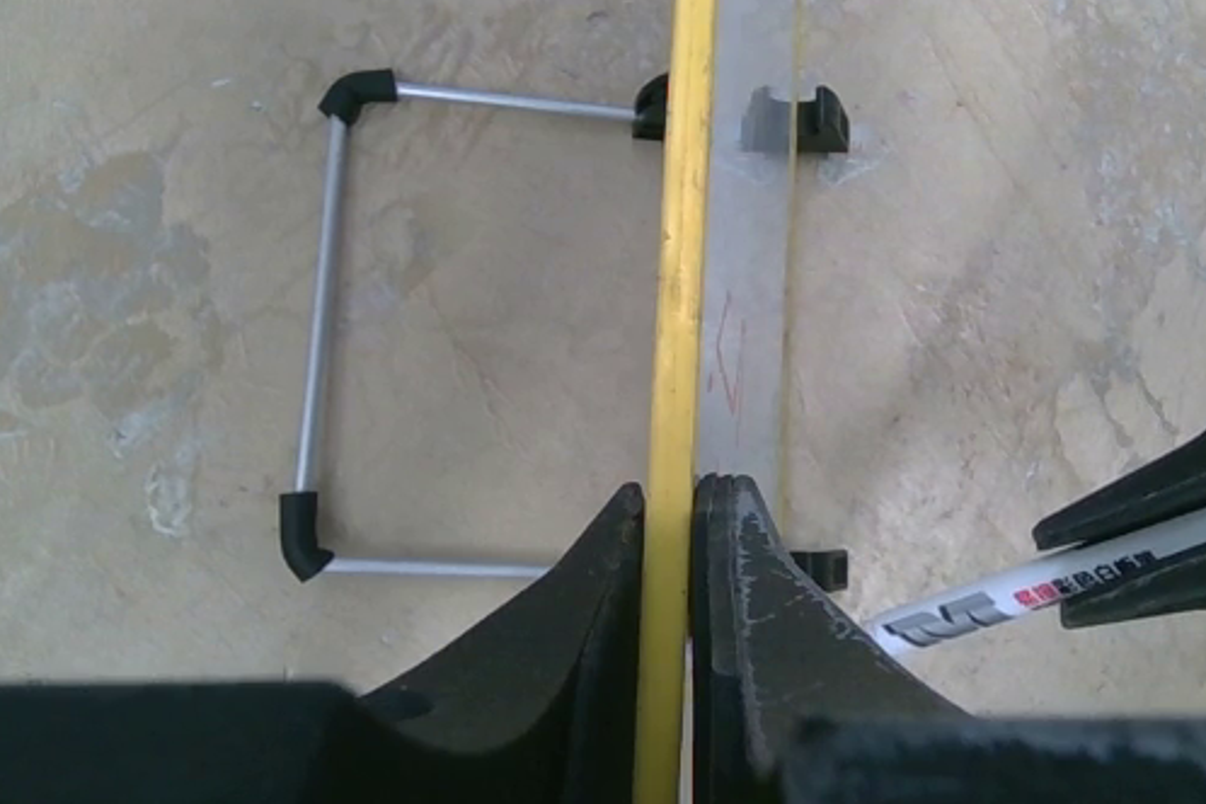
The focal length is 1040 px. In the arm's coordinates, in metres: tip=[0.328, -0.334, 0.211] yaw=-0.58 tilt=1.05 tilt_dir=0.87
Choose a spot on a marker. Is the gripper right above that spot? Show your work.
Marker: at (1103, 563)
Where the gripper would land: (588, 515)
Gap right in the picture ≈ 0.089 m
Gap up in the picture ≈ -0.011 m
Picture right, in the arm's axes = (cos(yaw), sin(yaw)) = (cos(-0.58), sin(-0.58)) = (0.836, -0.548)
Picture up, in the arm's axes = (-sin(yaw), cos(yaw)) = (0.548, 0.836)
Move = gap right × picture right + gap up × picture up = 0.089 × (0.836, -0.548) + (-0.011) × (0.548, 0.836) = (0.068, -0.058) m
New position = tip + move = (0.328, -0.334) + (0.068, -0.058) = (0.396, -0.392) m
Distance to move = √(0.068² + (-0.058)²) = 0.089 m
Lined up (within 0.02 m)? 0.089 ≥ 0.02, so no
